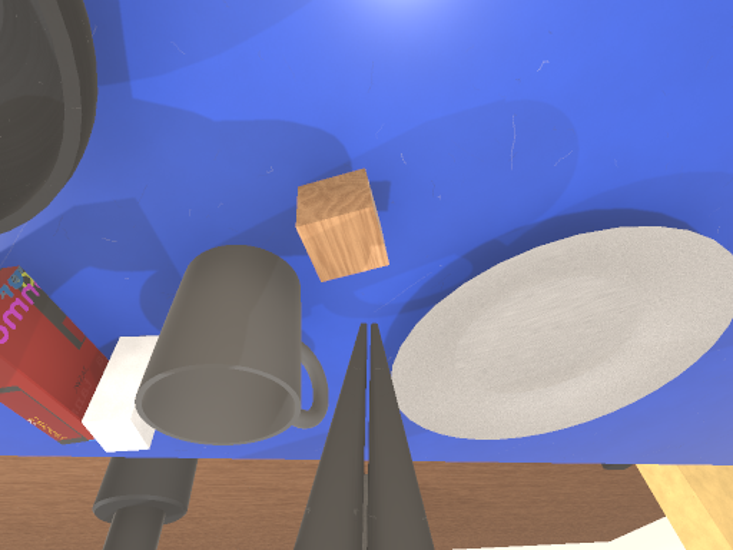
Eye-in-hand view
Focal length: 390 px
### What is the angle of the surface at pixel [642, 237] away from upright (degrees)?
70

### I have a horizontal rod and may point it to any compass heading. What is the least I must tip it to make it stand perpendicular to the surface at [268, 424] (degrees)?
1

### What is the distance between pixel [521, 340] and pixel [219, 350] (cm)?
22.4

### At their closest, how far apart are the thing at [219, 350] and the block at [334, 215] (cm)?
2.4

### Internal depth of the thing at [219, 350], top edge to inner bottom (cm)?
7.3

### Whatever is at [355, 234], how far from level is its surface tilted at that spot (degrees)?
0

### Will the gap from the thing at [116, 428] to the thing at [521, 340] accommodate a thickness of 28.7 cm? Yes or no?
no

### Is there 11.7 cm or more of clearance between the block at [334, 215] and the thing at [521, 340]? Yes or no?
no

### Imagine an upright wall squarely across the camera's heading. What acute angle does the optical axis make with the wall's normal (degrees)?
47

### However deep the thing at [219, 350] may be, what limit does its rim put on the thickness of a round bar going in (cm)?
6.6

